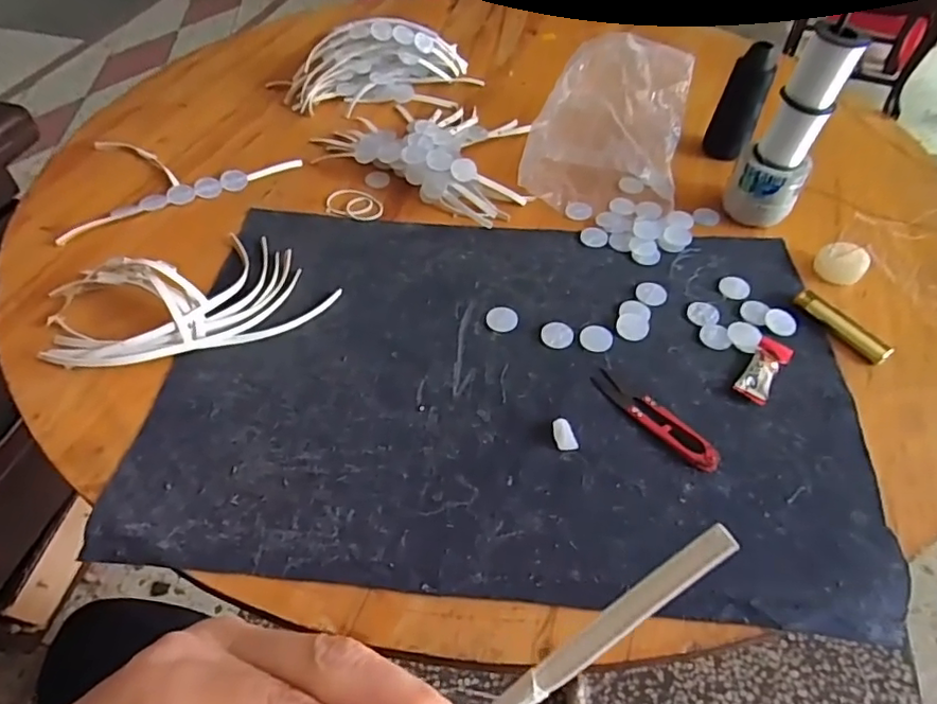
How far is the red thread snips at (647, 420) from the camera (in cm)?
43.9
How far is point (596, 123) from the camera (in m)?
0.595
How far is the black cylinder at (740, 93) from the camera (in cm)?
63.9
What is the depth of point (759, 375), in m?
0.467
